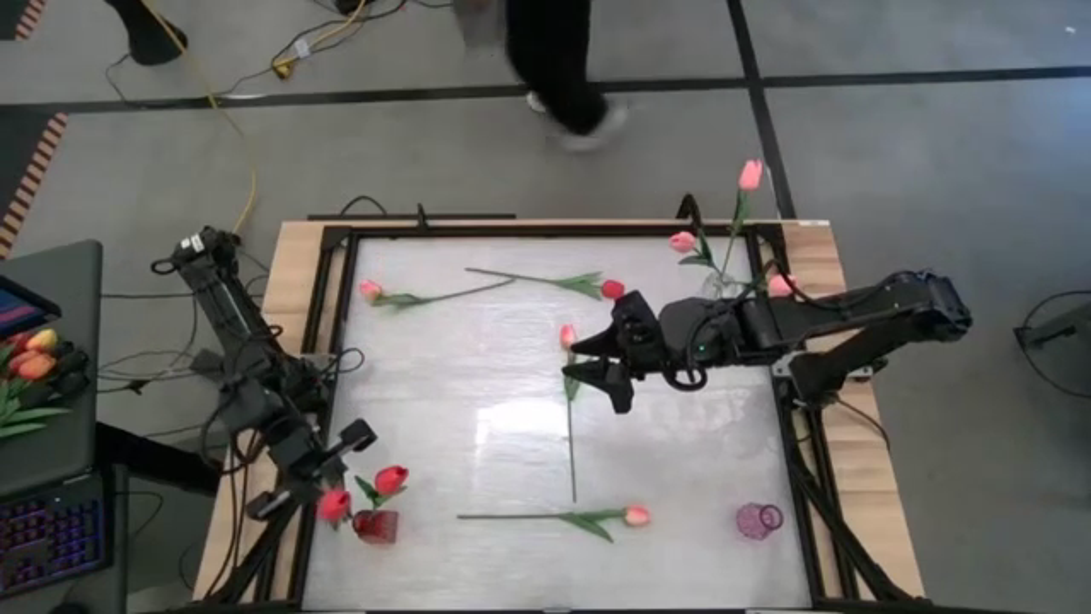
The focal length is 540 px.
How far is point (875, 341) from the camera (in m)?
0.777
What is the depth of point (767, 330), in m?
0.633
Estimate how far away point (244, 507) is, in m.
0.692
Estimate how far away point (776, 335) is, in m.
0.630
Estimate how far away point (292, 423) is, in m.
0.750
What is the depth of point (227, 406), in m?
0.678
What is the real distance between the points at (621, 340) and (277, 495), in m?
0.509
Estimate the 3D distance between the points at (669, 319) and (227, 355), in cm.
62.2
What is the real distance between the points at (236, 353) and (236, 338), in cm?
2.3
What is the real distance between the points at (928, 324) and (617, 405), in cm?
39.2
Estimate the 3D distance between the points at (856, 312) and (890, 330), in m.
0.164
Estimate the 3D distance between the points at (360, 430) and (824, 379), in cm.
71.6
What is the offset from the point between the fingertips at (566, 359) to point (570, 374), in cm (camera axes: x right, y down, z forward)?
0.3, 1.7, -3.2
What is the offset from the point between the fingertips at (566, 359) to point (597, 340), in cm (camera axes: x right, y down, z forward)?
4.3, -2.5, 0.9
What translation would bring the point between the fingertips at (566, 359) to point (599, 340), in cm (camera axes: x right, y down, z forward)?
4.5, -2.5, 0.9
